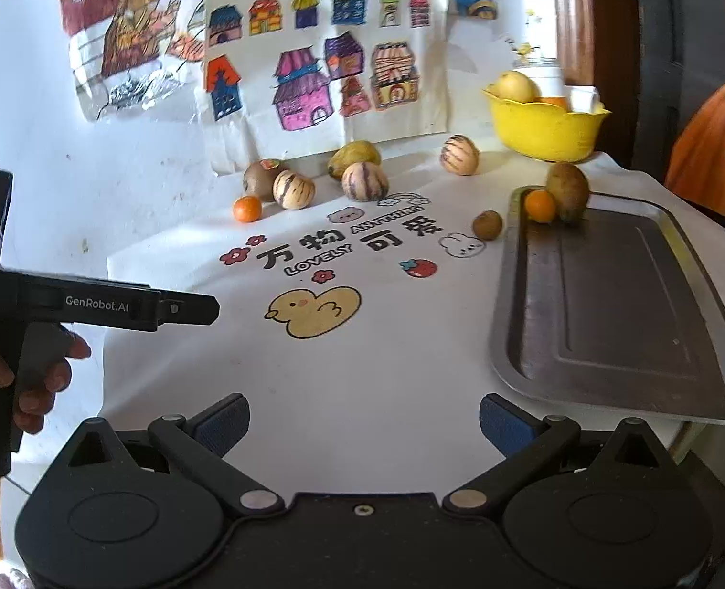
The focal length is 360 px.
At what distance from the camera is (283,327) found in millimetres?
252

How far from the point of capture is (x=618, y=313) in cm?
21.9

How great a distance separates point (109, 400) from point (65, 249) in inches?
11.19

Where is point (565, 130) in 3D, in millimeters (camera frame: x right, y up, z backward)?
(286, 237, -407)

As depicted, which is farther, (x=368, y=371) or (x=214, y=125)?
(x=214, y=125)

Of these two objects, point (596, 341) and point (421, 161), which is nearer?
point (596, 341)

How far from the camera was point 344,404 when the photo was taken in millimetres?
196

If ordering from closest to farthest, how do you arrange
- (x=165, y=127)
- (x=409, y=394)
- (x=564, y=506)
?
(x=564, y=506) < (x=409, y=394) < (x=165, y=127)

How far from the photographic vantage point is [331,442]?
178 millimetres

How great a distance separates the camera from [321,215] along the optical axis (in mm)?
387

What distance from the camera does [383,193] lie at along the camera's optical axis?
39.3 cm

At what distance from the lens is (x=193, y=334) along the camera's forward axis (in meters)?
0.256

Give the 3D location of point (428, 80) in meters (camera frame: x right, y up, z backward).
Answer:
(0.100, 0.331, -0.471)

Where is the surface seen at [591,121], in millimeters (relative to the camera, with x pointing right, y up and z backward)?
(328, 255, -394)

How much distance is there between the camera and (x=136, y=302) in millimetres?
142

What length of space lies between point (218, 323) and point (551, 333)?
0.246 m

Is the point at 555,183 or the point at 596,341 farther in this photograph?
the point at 555,183

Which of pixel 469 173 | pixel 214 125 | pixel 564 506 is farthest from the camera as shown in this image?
pixel 469 173

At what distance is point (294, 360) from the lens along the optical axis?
0.746ft

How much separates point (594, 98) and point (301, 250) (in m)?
0.512

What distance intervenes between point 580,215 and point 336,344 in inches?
11.13

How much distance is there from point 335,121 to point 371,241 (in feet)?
0.730

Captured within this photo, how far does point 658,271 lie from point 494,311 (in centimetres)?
18.6
